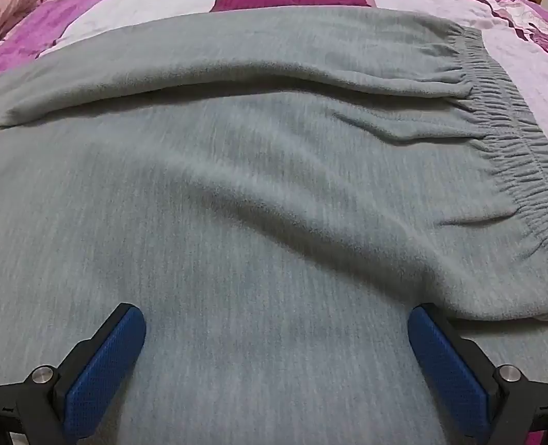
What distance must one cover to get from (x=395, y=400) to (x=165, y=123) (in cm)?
15.4

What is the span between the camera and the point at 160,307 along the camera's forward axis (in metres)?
0.098

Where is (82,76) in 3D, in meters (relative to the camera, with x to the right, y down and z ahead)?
(-0.167, -0.125, 0.217)

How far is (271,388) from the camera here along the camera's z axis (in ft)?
0.273

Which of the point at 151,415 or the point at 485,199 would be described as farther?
the point at 485,199

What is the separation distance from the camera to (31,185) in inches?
5.31

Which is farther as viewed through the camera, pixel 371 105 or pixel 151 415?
pixel 371 105

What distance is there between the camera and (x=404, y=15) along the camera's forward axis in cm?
21.5

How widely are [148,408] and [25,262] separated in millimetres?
86

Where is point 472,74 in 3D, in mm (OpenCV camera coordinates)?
(135, -100, 167)

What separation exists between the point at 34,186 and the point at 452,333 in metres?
0.196

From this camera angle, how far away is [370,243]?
10.4cm

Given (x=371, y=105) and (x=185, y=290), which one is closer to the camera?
(x=185, y=290)

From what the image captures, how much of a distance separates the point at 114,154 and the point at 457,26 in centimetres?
27.5

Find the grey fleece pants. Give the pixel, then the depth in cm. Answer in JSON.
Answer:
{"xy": [277, 200], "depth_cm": 11.5}

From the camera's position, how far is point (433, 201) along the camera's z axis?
0.120 meters

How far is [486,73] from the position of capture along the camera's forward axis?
0.165 metres

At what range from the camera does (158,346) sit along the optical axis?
9.1cm
